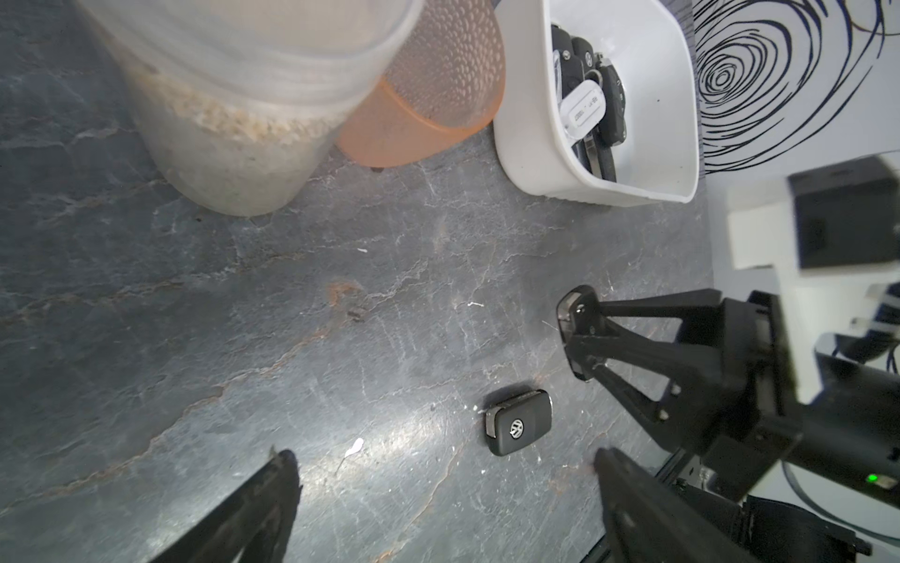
Using the car key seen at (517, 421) as the origin, is the white tag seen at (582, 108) up or down along the image's vertical axis?
A: down
B: up
-> B
The car key narrower than 2 cm?
A: No
B: Yes
-> A
